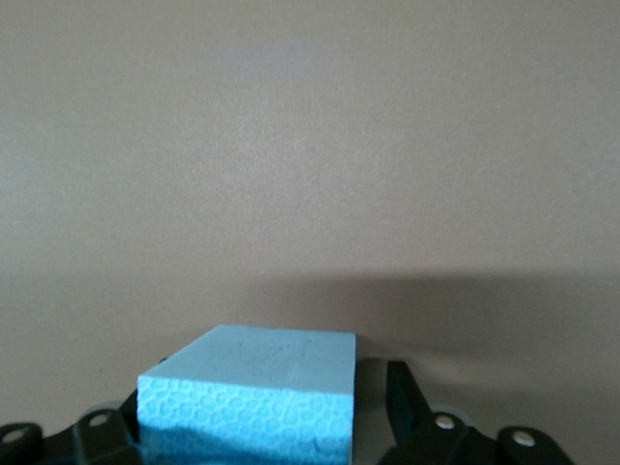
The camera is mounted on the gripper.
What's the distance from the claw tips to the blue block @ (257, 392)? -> The gap from the gripper tips to the blue block @ (257, 392) is around 6.7cm.
